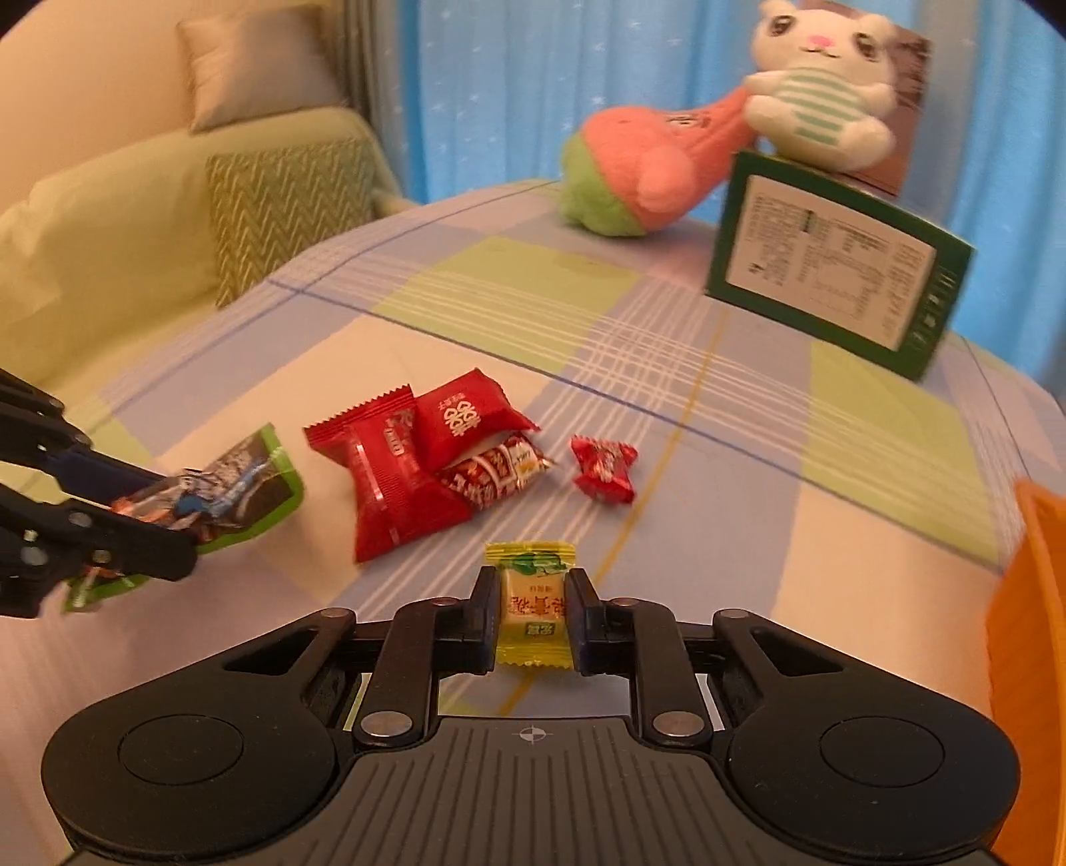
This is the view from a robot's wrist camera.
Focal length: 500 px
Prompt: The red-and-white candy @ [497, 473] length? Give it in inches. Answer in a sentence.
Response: End to end, the red-and-white candy @ [497, 473] spans about 1.5 inches.

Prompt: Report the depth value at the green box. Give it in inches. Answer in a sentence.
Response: The camera sees the green box at a depth of 12.1 inches.

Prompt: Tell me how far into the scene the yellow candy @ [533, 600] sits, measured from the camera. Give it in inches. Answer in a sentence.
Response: In this image, the depth of the yellow candy @ [533, 600] is roughly 5.3 inches.

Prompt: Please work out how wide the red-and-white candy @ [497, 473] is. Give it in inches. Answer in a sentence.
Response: The red-and-white candy @ [497, 473] is roughly 0.8 inches across.

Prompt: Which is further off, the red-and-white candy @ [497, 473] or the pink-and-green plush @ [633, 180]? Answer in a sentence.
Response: Of the red-and-white candy @ [497, 473] and the pink-and-green plush @ [633, 180], the camera is farther from the pink-and-green plush.

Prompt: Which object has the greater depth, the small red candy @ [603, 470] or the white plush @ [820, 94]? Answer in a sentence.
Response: Comparing the small red candy @ [603, 470] with the white plush @ [820, 94], the object at greater depth is the white plush.

